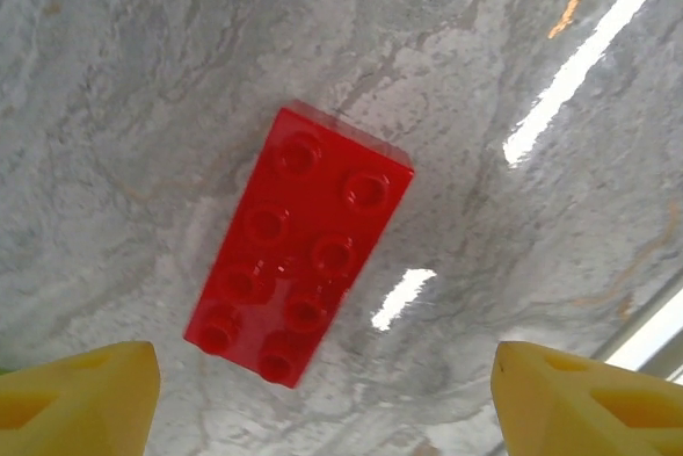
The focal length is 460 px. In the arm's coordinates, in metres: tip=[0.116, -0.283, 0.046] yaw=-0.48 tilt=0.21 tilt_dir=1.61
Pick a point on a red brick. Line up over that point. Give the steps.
Red brick: pixel (300, 241)
Where the gripper would land: (330, 332)
Gap right in the image ≈ -0.006 m
Gap up in the image ≈ 0.022 m
Image right, in the arm's axes = (cos(yaw), sin(yaw)) = (cos(-0.48), sin(-0.48)) = (0.887, -0.462)
Image up, in the arm's axes = (-sin(yaw), cos(yaw)) = (0.462, 0.887)
Move = gap right × image right + gap up × image up = -0.006 × (0.887, -0.462) + 0.022 × (0.462, 0.887) = (0.005, 0.022) m
Target = tip + move = (0.116, -0.283) + (0.005, 0.022) = (0.121, -0.261) m
Distance to move = √(0.005² + 0.022²) = 0.023 m
Lined up before moving (within 0.02 m)? 0.023 ≥ 0.02, so no
